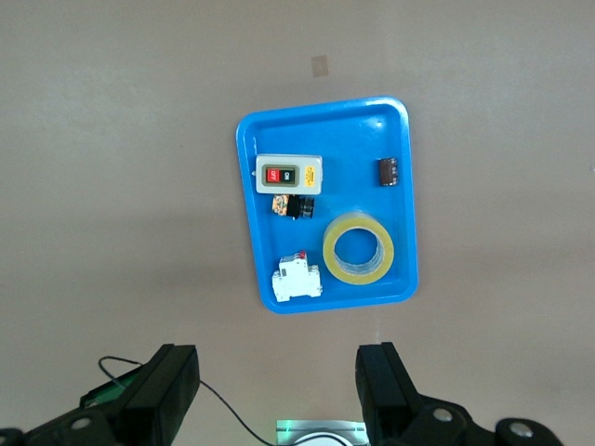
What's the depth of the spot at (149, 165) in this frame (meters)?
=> 0.592 m.
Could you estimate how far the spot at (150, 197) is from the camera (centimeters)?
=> 60.4 cm.
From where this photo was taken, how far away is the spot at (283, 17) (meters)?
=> 0.537 m.
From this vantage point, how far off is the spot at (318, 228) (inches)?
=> 23.9 in.
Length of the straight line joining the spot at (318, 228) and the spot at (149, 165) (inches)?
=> 11.8 in.
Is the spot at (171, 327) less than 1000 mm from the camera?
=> Yep.
